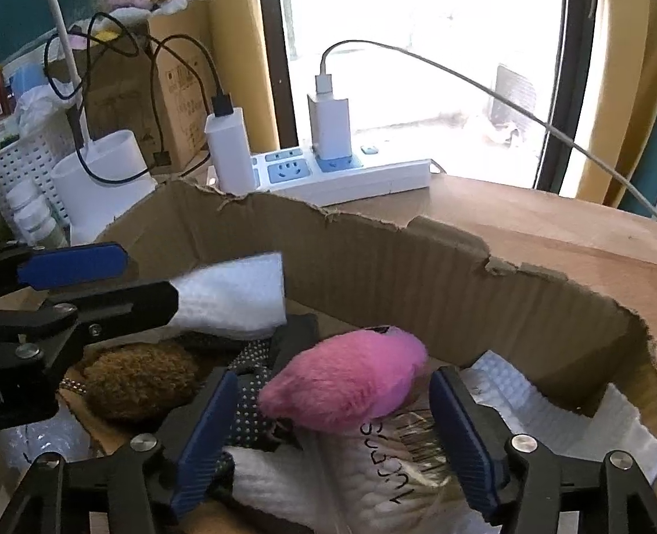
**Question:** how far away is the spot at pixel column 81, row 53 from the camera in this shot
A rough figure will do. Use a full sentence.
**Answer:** The spot at pixel column 81, row 53 lies at roughly 249 mm from the camera.

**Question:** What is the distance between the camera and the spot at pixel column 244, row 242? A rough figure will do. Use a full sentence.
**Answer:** The picture puts the spot at pixel column 244, row 242 at a depth of 197 mm.

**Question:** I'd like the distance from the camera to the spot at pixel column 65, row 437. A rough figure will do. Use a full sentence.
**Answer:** Looking through the camera, the spot at pixel column 65, row 437 is about 126 mm away.

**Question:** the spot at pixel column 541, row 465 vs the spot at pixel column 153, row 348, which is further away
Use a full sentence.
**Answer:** Between the spot at pixel column 541, row 465 and the spot at pixel column 153, row 348, the one lying at greater depth is the spot at pixel column 153, row 348.

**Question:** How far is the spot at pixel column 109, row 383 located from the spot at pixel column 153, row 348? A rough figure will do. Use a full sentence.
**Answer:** In the real scene, the spot at pixel column 109, row 383 and the spot at pixel column 153, row 348 are separated by 27 mm, point to point.

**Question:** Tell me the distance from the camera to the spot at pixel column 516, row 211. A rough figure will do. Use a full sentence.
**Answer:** The spot at pixel column 516, row 211 is at a depth of 264 mm.

